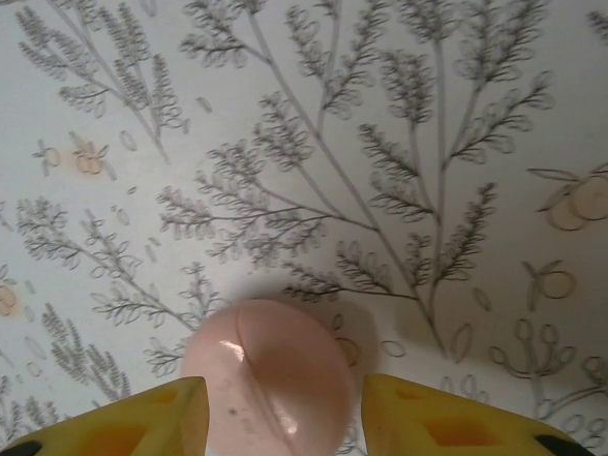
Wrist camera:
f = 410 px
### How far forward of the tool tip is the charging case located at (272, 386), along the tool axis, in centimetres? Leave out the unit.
1.0

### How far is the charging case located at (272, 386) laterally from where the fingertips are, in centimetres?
left by 0.3

